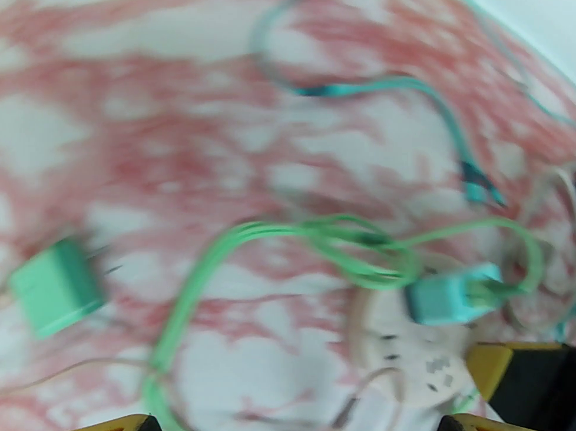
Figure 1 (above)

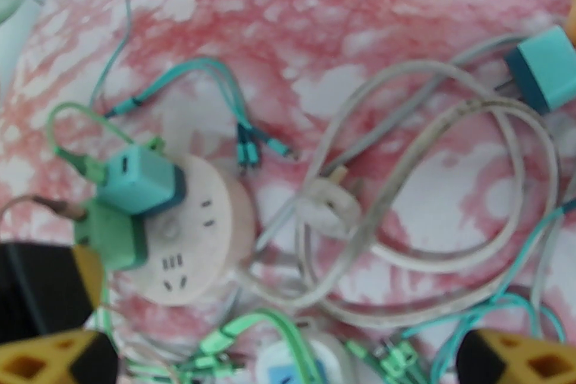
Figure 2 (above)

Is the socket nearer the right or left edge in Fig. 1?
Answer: right
